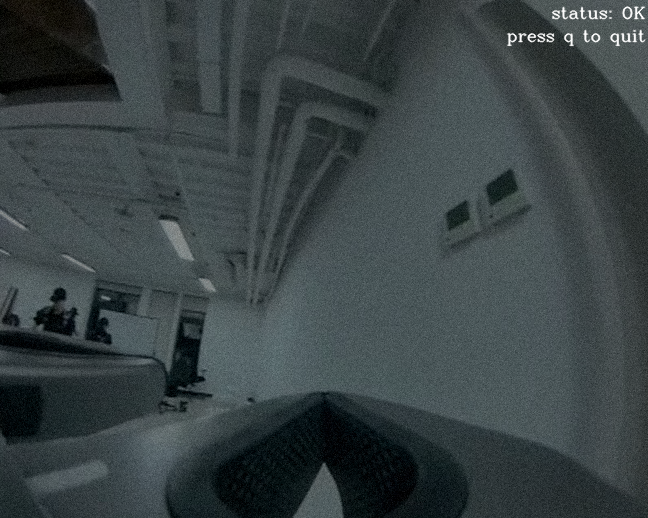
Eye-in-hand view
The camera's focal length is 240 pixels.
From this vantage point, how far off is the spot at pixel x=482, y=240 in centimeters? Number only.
38.9
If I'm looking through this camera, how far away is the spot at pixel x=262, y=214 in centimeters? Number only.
191.9
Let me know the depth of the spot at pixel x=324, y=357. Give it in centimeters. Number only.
106.5
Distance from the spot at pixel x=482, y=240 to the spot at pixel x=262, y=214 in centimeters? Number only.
174.2
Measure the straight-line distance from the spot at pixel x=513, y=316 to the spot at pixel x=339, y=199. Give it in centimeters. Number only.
112.4
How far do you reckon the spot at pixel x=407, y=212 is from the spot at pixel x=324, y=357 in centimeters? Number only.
74.8
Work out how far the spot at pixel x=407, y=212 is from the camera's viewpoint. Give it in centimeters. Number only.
64.6
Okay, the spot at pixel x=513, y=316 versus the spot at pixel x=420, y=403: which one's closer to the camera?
spot at pixel x=513, y=316
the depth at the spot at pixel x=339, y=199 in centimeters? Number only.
133.1
